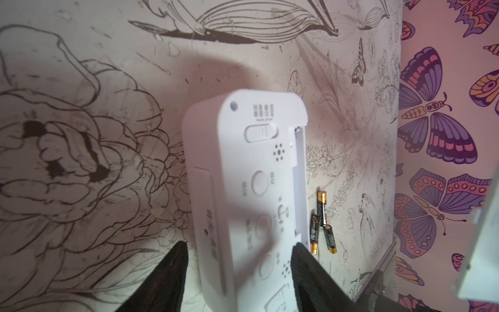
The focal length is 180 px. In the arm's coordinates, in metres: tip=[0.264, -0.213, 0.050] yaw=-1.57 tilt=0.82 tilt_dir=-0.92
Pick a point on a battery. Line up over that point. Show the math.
Battery: pixel (328, 229)
Spot straight below the gripper: (241, 252)
Gap right in the picture ≈ 0.186 m
Gap up in the picture ≈ -0.049 m (measured in the arm's xy plane; from this camera angle, the point appears above the landing spot)
Picture right, in the arm's axes = (cos(yaw), sin(yaw)) = (cos(-1.57), sin(-1.57)) = (0.001, -1.000)
Picture up, in the arm's axes = (-sin(yaw), cos(yaw)) = (1.000, 0.001)
Move = gap right × picture right + gap up × picture up = 0.186 × (0.001, -1.000) + (-0.049) × (1.000, 0.001) = (-0.049, -0.186) m
New position = tip + move = (0.264, -0.213) + (-0.049, -0.186) = (0.215, -0.399) m
Distance to move = √((-0.049)² + (-0.186)²) = 0.192 m
Lined up already (within 0.02 m)? 0.192 ≥ 0.02, so no
